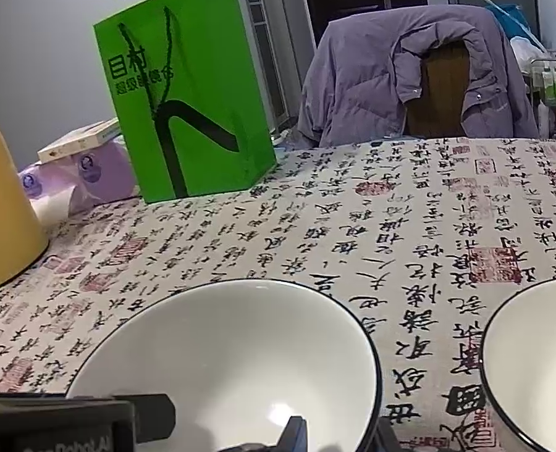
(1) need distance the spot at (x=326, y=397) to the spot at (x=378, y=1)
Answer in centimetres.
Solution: 493.0 centimetres
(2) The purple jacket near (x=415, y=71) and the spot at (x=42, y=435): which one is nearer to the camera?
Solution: the spot at (x=42, y=435)
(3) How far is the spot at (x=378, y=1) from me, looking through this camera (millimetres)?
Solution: 4330 millimetres
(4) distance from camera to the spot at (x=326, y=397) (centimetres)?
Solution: 15.7 centimetres
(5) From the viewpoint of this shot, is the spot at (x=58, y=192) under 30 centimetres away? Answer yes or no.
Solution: no
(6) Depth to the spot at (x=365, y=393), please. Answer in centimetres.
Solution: 13.1 centimetres
